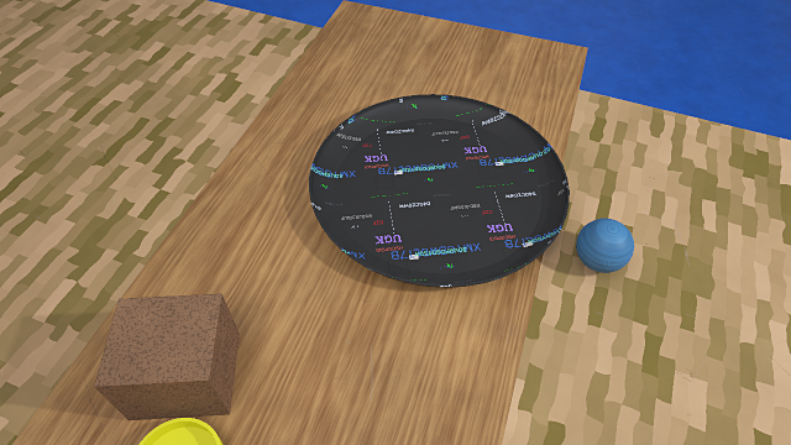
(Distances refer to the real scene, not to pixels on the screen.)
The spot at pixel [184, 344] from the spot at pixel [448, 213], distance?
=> Roughly 9 inches.
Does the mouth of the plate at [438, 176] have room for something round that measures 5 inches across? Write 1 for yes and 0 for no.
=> 1
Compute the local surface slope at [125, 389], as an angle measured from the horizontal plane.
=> Roughly 88°.
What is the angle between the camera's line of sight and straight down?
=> Roughly 39°.
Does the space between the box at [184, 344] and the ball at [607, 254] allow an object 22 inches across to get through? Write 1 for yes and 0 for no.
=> 0
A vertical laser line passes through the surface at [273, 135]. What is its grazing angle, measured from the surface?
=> Roughly 90°.
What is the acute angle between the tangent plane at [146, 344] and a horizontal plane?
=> Roughly 0°.
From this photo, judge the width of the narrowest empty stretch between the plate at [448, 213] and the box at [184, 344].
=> Roughly 4 inches.
